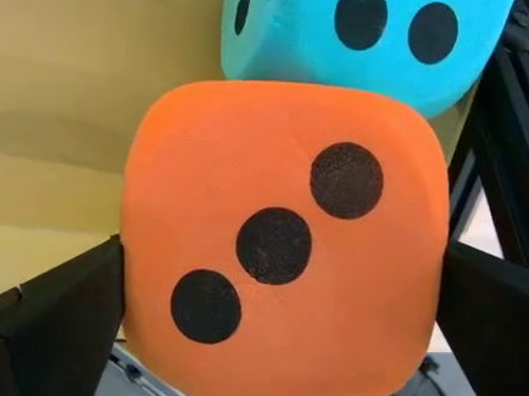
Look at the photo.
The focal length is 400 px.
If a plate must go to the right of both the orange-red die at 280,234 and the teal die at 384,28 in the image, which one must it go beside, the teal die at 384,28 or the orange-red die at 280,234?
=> the teal die
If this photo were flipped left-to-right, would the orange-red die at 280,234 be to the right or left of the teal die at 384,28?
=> right
